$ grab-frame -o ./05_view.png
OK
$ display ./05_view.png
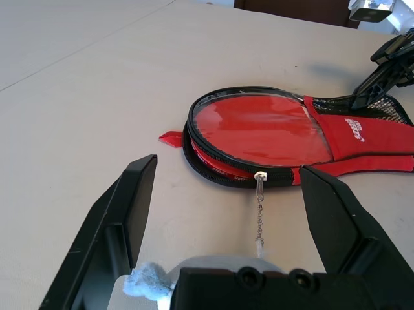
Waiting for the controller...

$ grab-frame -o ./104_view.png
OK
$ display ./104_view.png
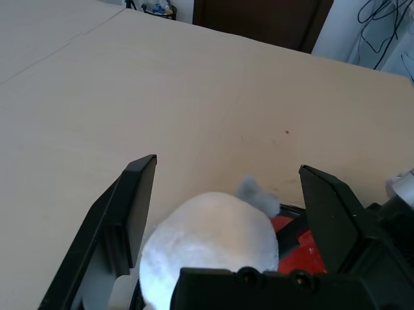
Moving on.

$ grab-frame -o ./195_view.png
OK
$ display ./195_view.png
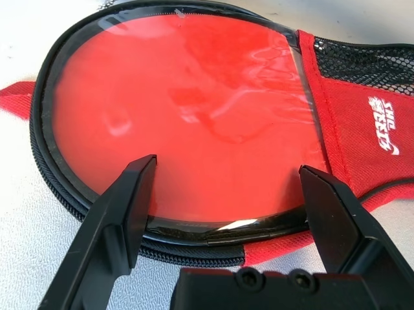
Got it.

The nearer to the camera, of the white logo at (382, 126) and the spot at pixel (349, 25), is the white logo at (382, 126).
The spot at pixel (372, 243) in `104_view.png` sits 7.7cm from the camera.
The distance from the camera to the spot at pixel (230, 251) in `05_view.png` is 20.5cm.
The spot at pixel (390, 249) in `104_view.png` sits 7.3cm from the camera.
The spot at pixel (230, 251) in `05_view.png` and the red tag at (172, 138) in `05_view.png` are 13.9cm apart.
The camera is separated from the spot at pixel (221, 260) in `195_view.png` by 11.1cm.
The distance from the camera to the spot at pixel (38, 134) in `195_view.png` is 13.0cm.
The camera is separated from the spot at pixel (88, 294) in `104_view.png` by 6.6cm.
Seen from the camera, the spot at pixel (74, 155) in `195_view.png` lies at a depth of 13.0cm.
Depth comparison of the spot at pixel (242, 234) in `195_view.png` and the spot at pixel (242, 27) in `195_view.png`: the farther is the spot at pixel (242, 27) in `195_view.png`.
